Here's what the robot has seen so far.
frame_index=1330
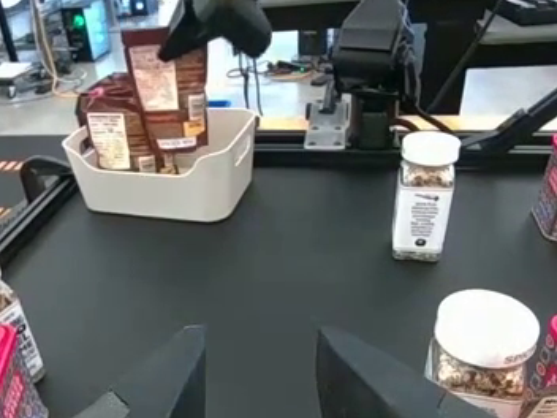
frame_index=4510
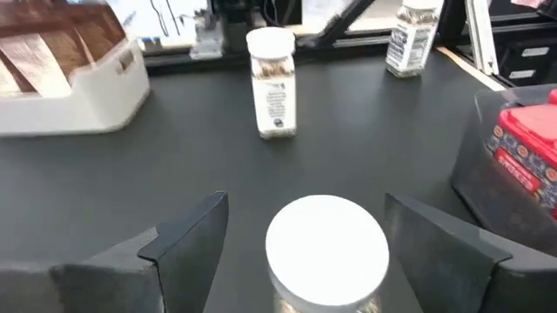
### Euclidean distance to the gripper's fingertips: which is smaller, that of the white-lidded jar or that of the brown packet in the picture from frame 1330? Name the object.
the white-lidded jar

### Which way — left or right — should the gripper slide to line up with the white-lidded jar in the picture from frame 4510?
left

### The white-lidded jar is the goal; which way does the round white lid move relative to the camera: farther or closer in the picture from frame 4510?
farther

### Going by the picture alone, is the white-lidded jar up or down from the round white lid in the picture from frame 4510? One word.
up

